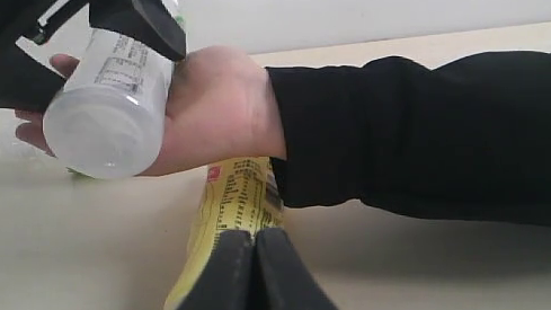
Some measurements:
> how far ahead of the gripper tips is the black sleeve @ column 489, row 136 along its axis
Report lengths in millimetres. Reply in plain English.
The forward offset of the black sleeve from the gripper's fingertips along the gripper's pointing direction is 167 millimeters.
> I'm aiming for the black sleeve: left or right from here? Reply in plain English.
For alignment with the black sleeve, the direction of travel is right.
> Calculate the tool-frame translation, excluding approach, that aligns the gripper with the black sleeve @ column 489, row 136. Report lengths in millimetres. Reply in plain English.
To center the black sleeve @ column 489, row 136 on the tool axis, the gripper moves 127 millimeters to the right and 38 millimeters down.
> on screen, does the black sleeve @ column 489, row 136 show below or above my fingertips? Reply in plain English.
The black sleeve @ column 489, row 136 appears above the fingertips in the photo.
